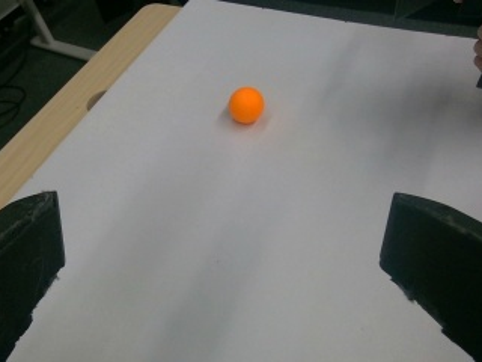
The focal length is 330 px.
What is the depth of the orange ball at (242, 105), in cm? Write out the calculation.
Physical size ≈ 3.9 cm
Edge pixels: (229, 105), (264, 105)
Apparent size = 264 - 229 = 35 px
Distance from the camera = focal length · physical size / apparent size = 330 · 3.9 / 35 = 36.8 cm
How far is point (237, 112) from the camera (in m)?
0.365
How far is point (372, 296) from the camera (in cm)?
27.3
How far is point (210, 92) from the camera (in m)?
0.423
